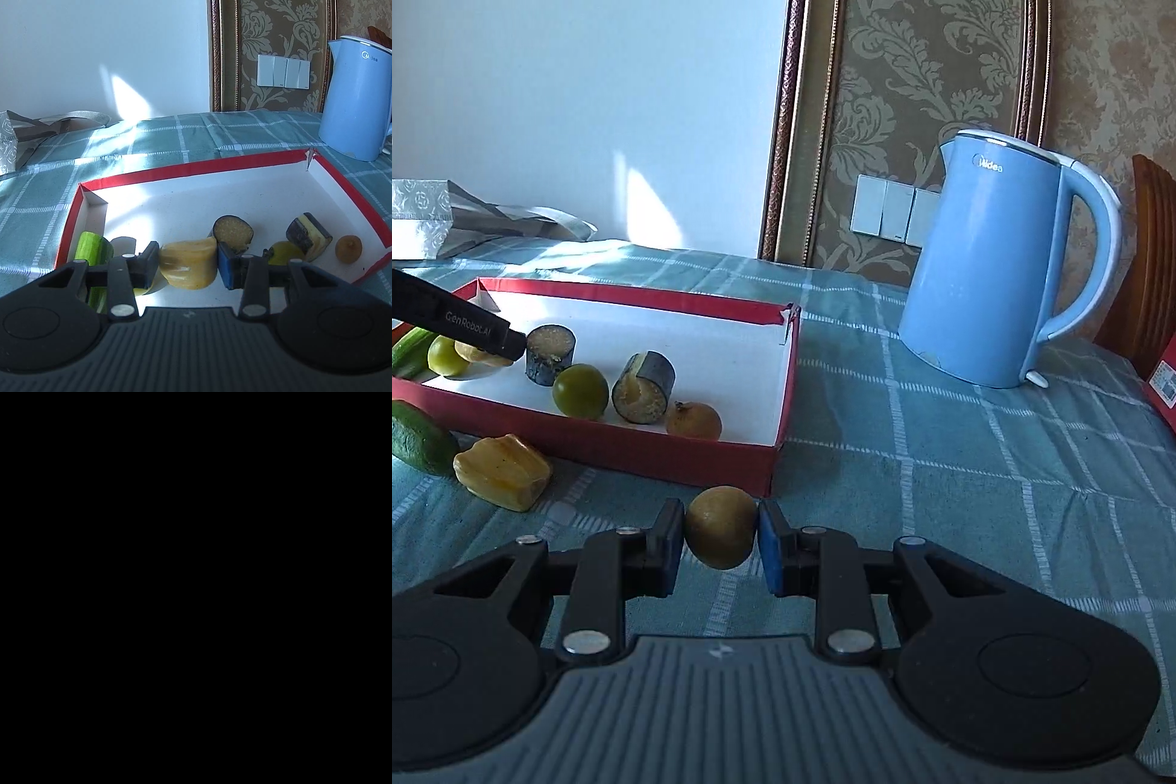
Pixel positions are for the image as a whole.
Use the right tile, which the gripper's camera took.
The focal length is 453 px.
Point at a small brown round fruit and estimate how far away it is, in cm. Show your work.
Location: (694, 420)
Opposite edges: (665, 416), (721, 423)
Span in the image = √((721 − 665)² + (423 − 416)²) = 56 px
True span ≈ 3.1 cm
Depth = focal length × true span / span in the image = 453 × 3.1 / 56 = 25.1 cm
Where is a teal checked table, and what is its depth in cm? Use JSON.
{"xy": [934, 482], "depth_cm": 25.6}
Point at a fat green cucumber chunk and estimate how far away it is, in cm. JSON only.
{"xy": [413, 436], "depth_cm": 20.9}
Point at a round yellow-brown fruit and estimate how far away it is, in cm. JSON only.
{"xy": [720, 526], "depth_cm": 12.8}
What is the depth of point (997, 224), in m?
0.319
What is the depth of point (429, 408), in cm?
24.6
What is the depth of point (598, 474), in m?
0.242
